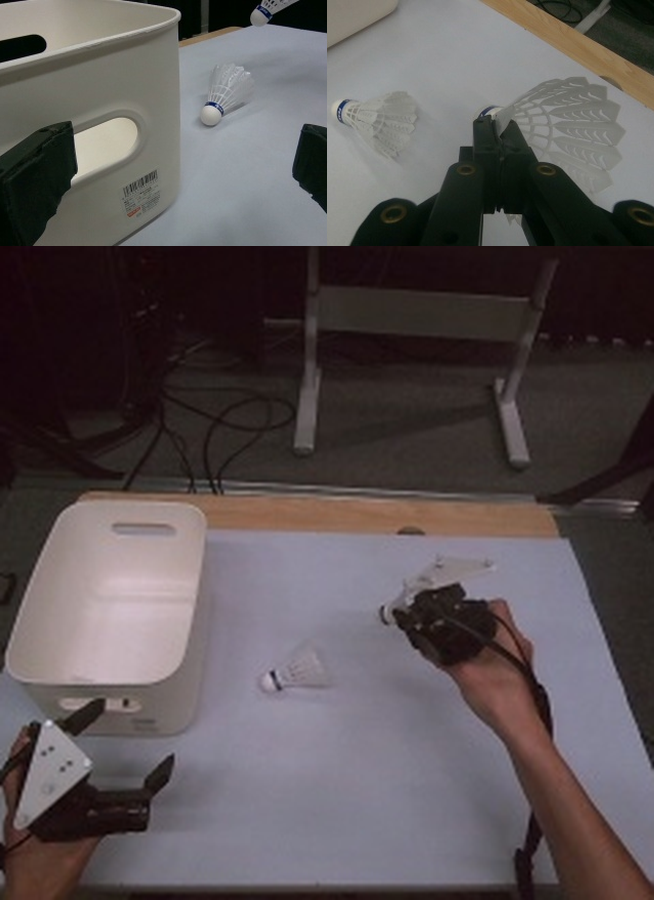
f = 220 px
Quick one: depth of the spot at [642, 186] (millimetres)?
260 millimeters

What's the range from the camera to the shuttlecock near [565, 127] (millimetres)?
161 millimeters

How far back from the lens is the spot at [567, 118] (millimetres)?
156 millimeters

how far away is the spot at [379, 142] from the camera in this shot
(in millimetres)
213 millimeters

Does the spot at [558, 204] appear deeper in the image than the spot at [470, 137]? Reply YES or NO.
NO

